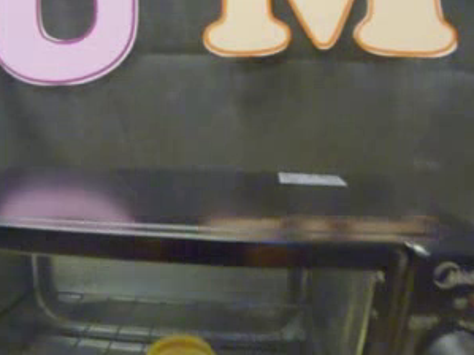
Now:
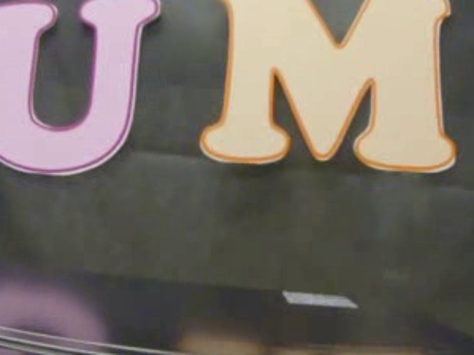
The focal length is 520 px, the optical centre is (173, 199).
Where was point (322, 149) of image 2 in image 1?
[323, 38]
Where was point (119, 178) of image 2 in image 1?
[131, 81]
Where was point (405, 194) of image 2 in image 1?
[410, 80]
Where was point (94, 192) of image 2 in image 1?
[109, 97]
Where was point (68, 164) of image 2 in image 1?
[82, 72]
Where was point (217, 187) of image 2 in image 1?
[226, 82]
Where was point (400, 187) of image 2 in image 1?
[405, 74]
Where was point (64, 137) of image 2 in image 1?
[74, 48]
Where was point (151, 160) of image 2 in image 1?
[160, 62]
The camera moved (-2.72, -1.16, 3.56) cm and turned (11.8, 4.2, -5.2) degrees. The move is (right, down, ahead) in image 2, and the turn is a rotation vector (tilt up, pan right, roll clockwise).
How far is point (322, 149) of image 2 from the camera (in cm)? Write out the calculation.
Match in image 1: (323, 38)
Lens distortion: too large to triangulate
Depth ≈ 65.1 cm
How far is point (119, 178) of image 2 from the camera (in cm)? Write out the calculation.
Match in image 1: (131, 81)
Lens distortion: too large to triangulate
Depth ≈ 69.6 cm
